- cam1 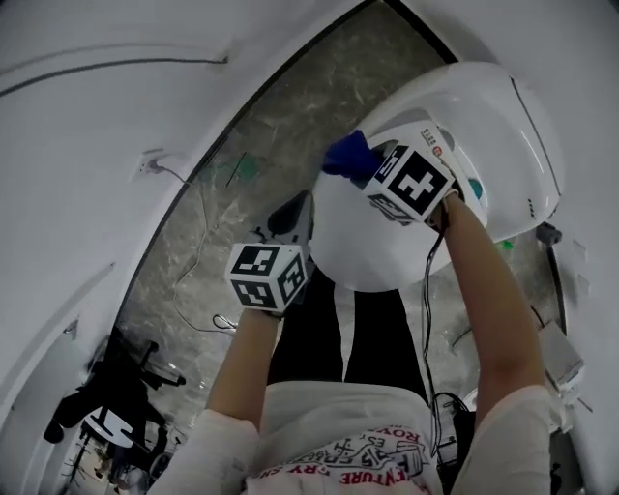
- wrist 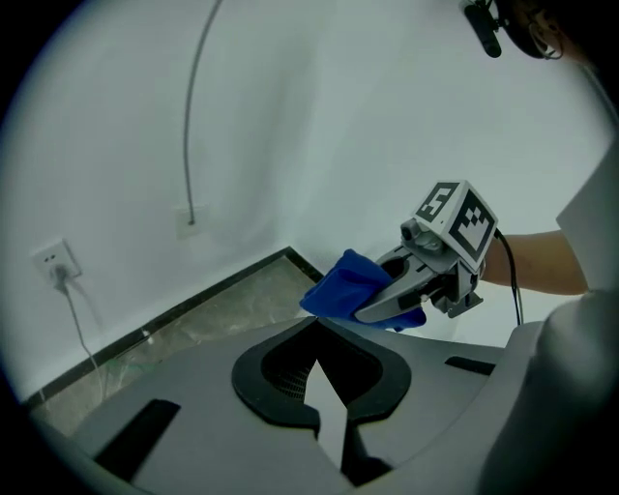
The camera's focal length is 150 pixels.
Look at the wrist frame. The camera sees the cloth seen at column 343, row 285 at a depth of 17.0 centimetres.
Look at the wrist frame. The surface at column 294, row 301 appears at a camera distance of 77.9 centimetres.
